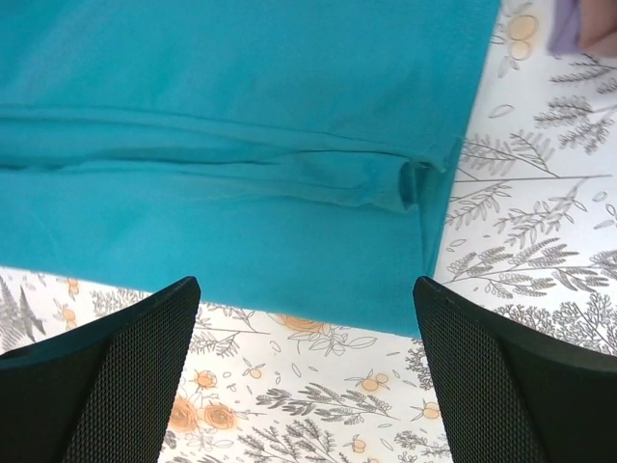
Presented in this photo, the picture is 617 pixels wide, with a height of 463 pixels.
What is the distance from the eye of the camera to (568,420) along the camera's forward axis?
0.060 m

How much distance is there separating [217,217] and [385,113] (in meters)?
0.126

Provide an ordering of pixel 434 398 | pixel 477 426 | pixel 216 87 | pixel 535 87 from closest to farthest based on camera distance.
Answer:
pixel 477 426 → pixel 535 87 → pixel 216 87 → pixel 434 398

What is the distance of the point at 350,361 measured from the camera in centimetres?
27.1

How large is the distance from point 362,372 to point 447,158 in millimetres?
160

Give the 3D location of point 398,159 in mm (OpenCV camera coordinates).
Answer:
(50, -42, 210)

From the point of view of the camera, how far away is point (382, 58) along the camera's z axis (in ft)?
0.635

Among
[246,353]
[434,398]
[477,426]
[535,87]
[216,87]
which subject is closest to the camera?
[477,426]

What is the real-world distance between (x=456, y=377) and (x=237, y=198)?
7.00 inches

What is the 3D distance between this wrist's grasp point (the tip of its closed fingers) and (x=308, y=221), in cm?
9.5

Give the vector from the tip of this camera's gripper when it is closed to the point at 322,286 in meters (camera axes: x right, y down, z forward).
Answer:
(0.010, 0.015, 0.104)

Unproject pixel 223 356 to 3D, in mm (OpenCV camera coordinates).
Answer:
(-68, 95, 298)

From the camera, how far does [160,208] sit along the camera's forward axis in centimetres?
26.3

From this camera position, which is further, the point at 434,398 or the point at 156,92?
the point at 434,398

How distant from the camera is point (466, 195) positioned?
214 millimetres

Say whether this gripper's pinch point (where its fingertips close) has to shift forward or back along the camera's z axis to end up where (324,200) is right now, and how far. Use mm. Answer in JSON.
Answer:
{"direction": "forward", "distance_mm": 83}

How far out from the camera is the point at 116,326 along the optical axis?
9.3 centimetres

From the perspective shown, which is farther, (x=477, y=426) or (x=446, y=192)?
(x=446, y=192)

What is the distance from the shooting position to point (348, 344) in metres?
0.267

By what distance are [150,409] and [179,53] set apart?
19.5 centimetres

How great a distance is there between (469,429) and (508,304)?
0.156 meters

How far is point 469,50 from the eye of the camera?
0.185 meters

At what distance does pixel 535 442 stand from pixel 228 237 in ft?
0.705

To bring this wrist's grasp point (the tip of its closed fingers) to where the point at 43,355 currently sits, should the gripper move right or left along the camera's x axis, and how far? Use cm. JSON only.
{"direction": "left", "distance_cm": 5.0}

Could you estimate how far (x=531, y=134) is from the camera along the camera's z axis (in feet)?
0.644

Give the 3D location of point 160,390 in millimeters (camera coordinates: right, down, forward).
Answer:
(-43, 45, 110)
